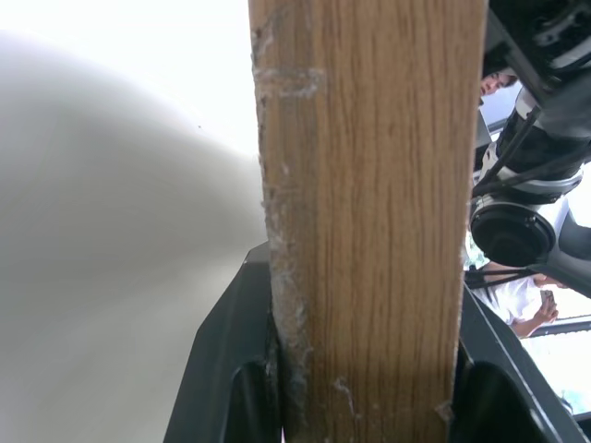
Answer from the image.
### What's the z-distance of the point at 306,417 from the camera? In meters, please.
0.063

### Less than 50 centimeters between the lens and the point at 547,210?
yes

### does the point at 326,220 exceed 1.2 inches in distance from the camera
yes

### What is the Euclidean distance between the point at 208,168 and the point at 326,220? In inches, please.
6.9

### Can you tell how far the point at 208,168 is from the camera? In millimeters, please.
221

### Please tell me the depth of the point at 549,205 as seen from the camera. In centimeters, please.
30.0

